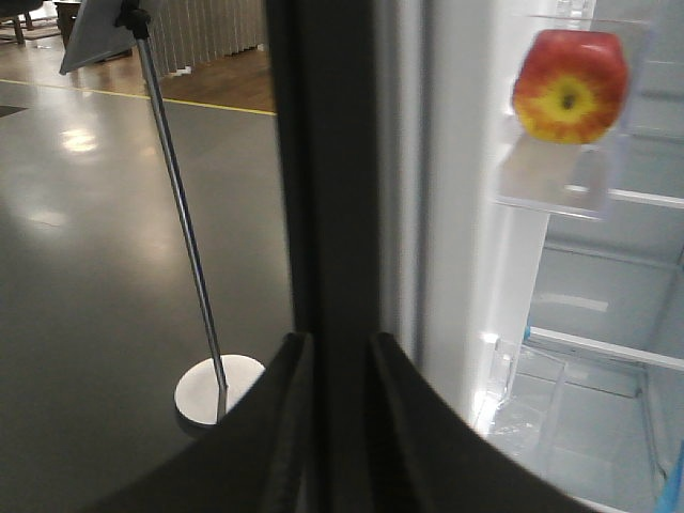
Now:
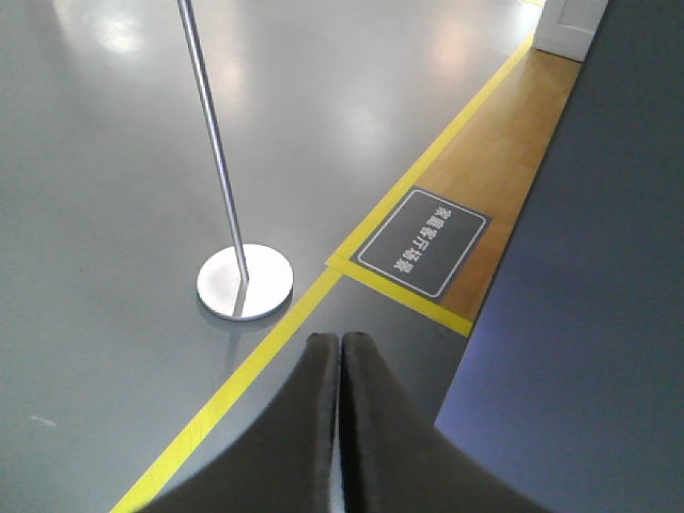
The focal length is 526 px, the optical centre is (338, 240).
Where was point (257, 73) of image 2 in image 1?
[194, 214]
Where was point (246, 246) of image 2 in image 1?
[221, 356]
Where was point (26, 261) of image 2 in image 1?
out of view
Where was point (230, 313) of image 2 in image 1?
[214, 422]
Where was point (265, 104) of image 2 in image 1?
[208, 237]
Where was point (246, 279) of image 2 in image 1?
[224, 387]
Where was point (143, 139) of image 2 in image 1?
[95, 287]
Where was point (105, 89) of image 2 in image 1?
[48, 251]
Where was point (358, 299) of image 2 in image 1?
hidden
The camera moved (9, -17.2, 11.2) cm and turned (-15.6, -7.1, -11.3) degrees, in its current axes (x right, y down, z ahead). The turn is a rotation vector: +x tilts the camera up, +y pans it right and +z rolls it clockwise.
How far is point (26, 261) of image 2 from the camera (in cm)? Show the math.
In image 1: out of view, so can't triangulate
Estimated depth: about 156.6 cm
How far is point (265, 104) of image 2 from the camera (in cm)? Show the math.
In image 1: (208, 237)
Lens distortion: small
With the camera's turn undone = (208, 237) rotated by (15.6, 7.1, 11.3) degrees = (289, 72)
Parallax in y = 72 - 104 = -32 px
Pixels from centre = 72 - 240 = -168 px
Depth = (focal length * move down - pixels from centre * move ahead) / parallax = (526 * (-17.2) - (-168) * 11.2) / (-32) = (-9047.2 - (-1881.6)) / (-32) = -7165.6 / (-32) = 223.9 cm
